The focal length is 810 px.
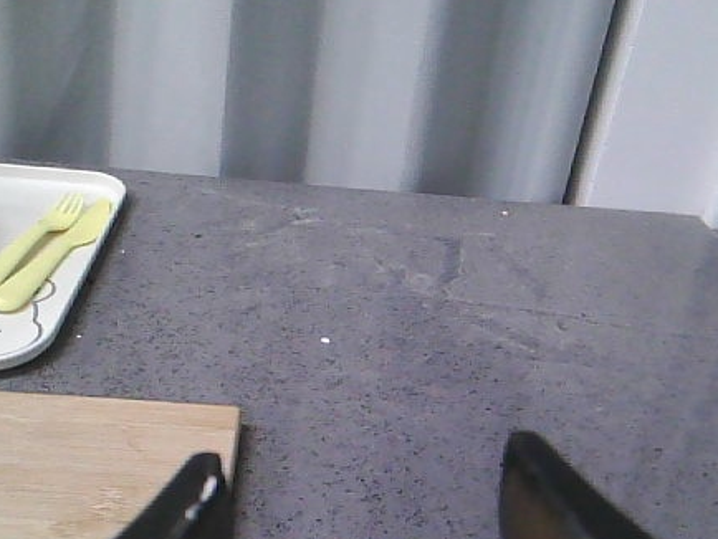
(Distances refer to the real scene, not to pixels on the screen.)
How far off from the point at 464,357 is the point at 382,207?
0.224 m

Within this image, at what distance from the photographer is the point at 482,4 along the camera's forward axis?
2.246 ft

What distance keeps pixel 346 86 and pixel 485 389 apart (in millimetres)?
330

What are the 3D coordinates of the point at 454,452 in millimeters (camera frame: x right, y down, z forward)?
(53, 101, 450)

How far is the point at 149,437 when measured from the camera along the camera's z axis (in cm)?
41.1

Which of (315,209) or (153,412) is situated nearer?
(153,412)

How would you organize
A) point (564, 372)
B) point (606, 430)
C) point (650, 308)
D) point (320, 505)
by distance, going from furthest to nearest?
point (650, 308)
point (564, 372)
point (606, 430)
point (320, 505)

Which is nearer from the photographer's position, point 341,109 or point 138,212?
point 138,212

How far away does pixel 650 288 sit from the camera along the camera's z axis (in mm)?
635

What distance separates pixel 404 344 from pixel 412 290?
0.235 ft

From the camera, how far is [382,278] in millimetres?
607

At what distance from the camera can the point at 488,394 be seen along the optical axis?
0.498m

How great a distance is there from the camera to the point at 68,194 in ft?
2.148

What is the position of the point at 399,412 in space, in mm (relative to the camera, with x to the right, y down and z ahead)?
(24, 84, 474)

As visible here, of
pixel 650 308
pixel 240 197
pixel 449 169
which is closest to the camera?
pixel 650 308

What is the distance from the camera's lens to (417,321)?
562mm

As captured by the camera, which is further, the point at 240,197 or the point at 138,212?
the point at 240,197

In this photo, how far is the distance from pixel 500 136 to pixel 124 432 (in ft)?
1.502

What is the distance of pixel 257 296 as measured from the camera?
568 mm

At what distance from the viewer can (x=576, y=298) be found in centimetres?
61.1

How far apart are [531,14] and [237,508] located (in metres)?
0.657

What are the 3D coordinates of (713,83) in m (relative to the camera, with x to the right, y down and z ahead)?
(0.298, -0.156, 0.694)

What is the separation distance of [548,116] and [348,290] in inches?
10.66
